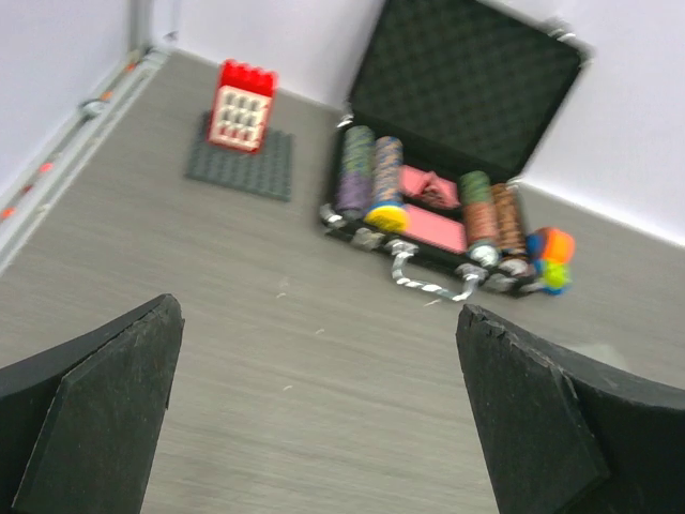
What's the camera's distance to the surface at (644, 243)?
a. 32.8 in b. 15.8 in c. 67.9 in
a
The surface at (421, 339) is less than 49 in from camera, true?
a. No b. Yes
b
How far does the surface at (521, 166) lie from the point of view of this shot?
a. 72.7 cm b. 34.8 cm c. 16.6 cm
a
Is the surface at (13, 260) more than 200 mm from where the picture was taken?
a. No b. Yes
b
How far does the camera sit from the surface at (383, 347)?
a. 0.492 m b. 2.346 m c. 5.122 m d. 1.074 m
a
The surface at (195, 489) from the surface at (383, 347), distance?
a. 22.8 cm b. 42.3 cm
a
